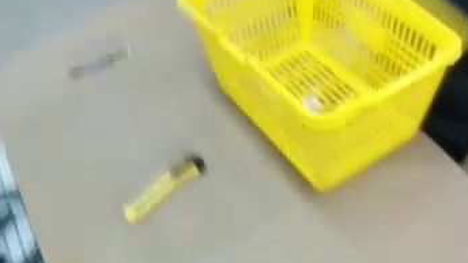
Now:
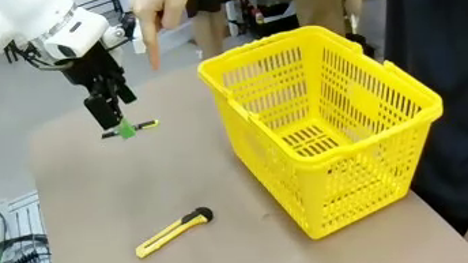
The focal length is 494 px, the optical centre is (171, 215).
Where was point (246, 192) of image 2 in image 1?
[239, 136]
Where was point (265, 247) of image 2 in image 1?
[268, 201]
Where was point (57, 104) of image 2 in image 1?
[13, 28]
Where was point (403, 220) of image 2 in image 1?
[413, 165]
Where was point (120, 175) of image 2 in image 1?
[95, 121]
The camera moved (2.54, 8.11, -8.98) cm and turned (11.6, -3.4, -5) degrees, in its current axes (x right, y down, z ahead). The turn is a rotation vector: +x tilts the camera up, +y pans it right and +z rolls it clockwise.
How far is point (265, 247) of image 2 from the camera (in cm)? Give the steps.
Same point in image 1: (268, 201)
Lens distortion: small
With the camera's turn undone = (268, 201) rotated by (-11.6, 3.4, 5) degrees = (297, 312)
Parallax in y = 312 - 247 = 65 px
Pixels from centre = 312 - 215 = 97 px
Depth = (focal length · move down - pixels from centre · move ahead) / parallax = (494 · 8.11 - 97 · (-8.98)) / 65 = (4006.34 - (-871.06)) / 65 = 4877.4 / 65 = 75.0 cm
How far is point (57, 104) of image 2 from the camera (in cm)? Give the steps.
Same point in image 1: (13, 28)
Lens distortion: too large to triangulate
Estimated depth ≈ 318.4 cm
